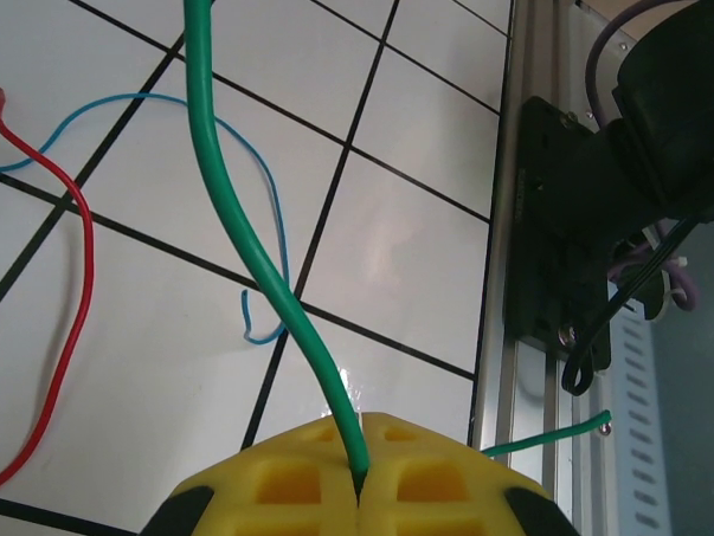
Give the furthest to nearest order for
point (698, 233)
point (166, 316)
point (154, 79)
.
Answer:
point (698, 233) > point (154, 79) > point (166, 316)

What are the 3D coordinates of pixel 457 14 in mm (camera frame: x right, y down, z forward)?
(79, -200, 367)

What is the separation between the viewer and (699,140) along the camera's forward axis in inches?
7.85

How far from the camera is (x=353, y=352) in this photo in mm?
211

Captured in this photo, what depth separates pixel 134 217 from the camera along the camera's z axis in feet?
0.63

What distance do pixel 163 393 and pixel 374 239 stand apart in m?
0.12

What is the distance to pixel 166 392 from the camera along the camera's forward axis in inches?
6.73

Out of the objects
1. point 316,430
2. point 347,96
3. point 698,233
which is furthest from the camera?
point 698,233

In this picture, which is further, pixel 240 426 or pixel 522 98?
pixel 522 98

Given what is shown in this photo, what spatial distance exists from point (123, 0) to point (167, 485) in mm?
227

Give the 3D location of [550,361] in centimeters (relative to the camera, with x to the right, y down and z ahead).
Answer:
(10.7, 5.2, 26.1)

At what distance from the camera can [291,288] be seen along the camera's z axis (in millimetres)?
210

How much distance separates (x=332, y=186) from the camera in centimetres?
24.3

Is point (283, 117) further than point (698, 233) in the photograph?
No

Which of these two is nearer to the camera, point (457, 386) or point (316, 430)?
point (316, 430)

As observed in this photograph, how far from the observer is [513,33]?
39.5cm

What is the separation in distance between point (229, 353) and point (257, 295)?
0.03 m

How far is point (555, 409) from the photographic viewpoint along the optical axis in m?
0.25

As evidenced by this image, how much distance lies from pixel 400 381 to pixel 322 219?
0.09m

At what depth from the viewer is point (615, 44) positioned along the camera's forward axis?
480 millimetres

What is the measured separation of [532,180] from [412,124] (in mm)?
86

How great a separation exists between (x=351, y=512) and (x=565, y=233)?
0.854 ft

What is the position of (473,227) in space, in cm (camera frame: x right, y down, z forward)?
(6.9, -2.4, 27.8)
